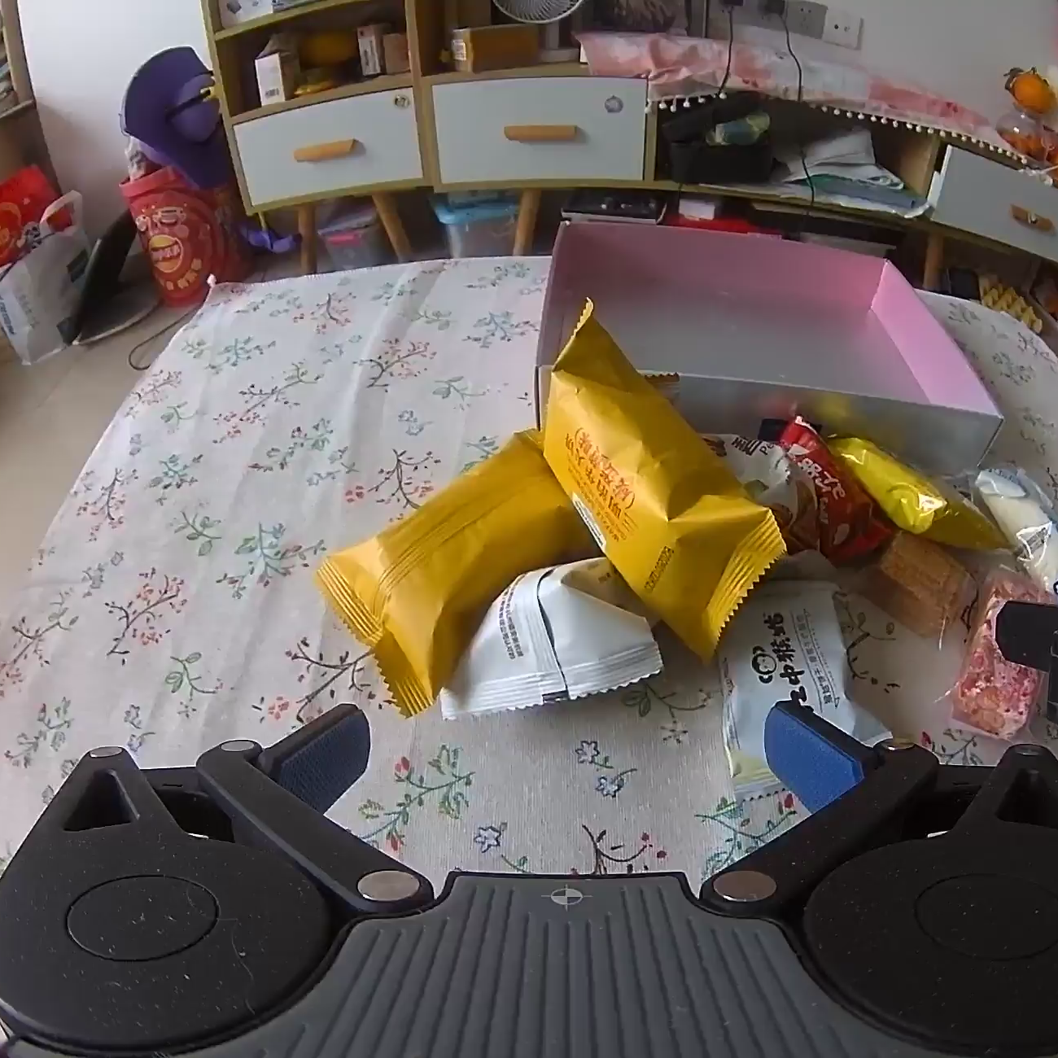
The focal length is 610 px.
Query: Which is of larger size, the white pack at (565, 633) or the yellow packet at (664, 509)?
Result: Going with the yellow packet.
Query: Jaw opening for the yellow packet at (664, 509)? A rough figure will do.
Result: It measures about 5 centimeters.
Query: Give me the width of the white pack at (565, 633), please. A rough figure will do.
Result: Around 4 centimeters, I'd say.
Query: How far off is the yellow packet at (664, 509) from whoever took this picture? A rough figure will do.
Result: About 17 centimeters from the camera.
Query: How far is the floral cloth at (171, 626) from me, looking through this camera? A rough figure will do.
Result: About 25 centimeters from the camera.
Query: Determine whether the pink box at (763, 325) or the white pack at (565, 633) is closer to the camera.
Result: The closer one is the white pack.
